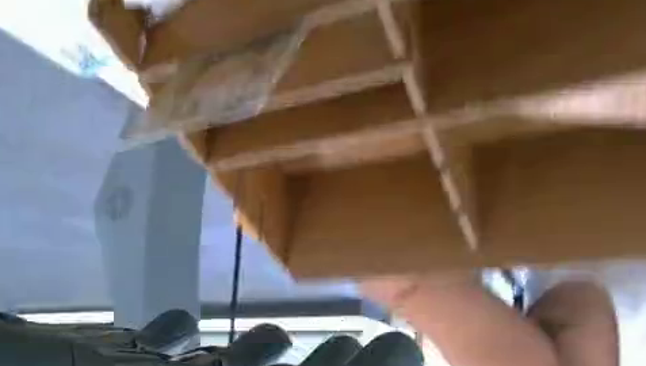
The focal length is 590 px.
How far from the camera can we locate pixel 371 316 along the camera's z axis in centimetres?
589.4

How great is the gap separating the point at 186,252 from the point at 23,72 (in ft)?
2.936

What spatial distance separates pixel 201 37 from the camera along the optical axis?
0.704 feet

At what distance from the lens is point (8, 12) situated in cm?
26.3

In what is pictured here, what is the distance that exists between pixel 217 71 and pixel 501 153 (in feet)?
0.490

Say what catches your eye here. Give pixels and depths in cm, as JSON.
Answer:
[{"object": "card", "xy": [218, 88], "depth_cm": 17.9}]

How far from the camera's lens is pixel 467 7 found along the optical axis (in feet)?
0.739

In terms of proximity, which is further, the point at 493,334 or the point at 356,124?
the point at 493,334

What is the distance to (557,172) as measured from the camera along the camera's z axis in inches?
10.66

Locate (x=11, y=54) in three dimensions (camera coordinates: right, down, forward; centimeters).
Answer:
(-95.5, -39.6, 170.6)

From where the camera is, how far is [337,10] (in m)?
0.191

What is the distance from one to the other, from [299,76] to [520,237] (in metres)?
0.122

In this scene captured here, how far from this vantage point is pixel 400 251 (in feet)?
0.938

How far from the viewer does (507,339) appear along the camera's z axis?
28.29 inches

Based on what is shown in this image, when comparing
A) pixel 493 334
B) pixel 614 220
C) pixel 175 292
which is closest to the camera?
pixel 614 220

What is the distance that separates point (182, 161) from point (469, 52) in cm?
132.3

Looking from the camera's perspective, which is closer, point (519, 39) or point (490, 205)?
point (519, 39)

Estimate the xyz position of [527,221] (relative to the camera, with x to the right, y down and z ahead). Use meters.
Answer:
(0.087, 0.017, 0.266)
